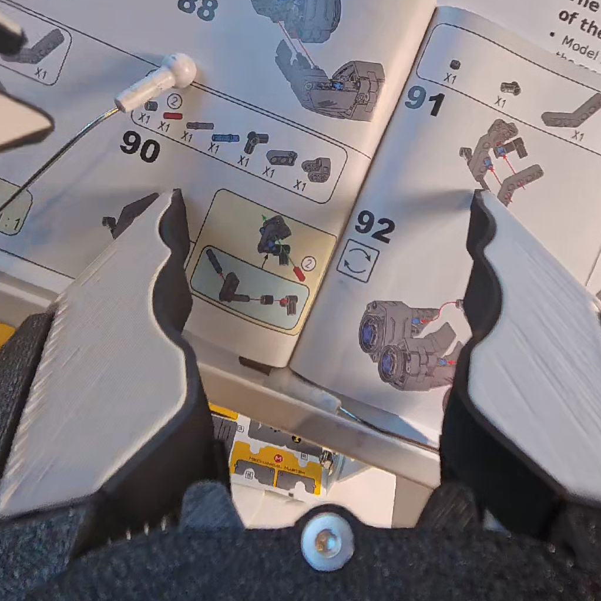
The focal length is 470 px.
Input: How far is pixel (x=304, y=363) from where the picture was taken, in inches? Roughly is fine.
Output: Depth: 6 inches.
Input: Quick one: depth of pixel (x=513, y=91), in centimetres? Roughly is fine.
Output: 13 centimetres.
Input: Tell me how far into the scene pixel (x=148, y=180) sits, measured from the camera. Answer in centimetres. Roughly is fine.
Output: Roughly 14 centimetres from the viewpoint.
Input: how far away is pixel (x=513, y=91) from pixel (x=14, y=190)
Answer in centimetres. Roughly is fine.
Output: Roughly 16 centimetres in a straight line.
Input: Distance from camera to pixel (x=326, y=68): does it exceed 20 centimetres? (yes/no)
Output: No
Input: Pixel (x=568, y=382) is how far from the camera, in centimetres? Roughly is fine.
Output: 7 centimetres.
